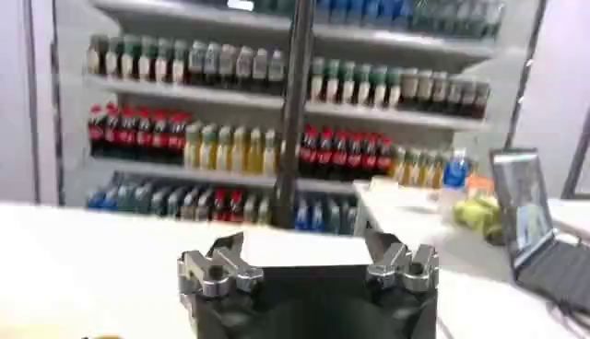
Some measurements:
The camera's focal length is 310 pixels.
**Less than 0.97 metres from the camera: is that where the point at (214,190) is? Return a boolean.**
False

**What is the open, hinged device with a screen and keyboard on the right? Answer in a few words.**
An open laptop

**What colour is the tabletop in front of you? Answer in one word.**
White

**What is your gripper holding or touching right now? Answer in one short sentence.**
My gripper isn't holding or touching anything.

**Looking at this photo, is the laptop at (535,235) farther from the camera than the white table at (84,258)? Return a boolean.**
True

**Can you tell me whether the point at (289,40) or the point at (575,122) is closer to the camera?**
point at (289,40)

**In this picture, how far from the camera is the point at (430,213) in metres?**
0.76

